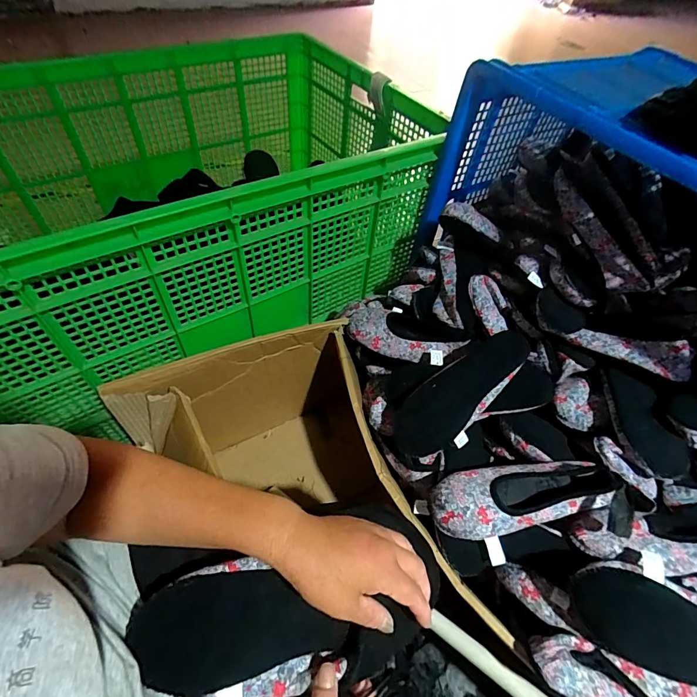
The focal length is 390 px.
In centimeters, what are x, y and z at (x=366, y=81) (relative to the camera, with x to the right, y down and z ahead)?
(4.7, -68.6, 100.7)

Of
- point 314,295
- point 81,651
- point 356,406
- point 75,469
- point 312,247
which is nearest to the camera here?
point 81,651

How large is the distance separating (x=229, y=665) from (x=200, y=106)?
1194mm

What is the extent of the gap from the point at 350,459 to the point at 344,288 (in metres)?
0.399

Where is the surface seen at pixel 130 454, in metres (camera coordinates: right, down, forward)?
(-0.193, 0.094, 0.347)

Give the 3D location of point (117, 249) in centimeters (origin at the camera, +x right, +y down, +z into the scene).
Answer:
(-31.8, -13.7, 54.0)

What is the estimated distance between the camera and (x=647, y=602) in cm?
44.1

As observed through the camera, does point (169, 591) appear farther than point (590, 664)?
No

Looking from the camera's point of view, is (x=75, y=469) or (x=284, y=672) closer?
(x=75, y=469)

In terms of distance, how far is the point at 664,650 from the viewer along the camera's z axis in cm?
43.1

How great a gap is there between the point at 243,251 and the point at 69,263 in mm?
247

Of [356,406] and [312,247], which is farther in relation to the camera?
[312,247]

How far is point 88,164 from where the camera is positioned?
0.983 meters

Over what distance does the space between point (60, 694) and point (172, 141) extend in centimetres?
111.7

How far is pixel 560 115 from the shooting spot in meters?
0.855

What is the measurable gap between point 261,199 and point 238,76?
0.623 meters

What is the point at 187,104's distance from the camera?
92.5 cm

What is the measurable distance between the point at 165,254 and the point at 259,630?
0.501 m

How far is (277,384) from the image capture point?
2.673 ft

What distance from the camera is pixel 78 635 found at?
9.70 inches

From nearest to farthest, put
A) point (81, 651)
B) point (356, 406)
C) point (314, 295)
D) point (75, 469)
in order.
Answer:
point (81, 651), point (75, 469), point (356, 406), point (314, 295)

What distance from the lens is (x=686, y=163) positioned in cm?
49.0

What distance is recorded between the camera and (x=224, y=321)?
768mm
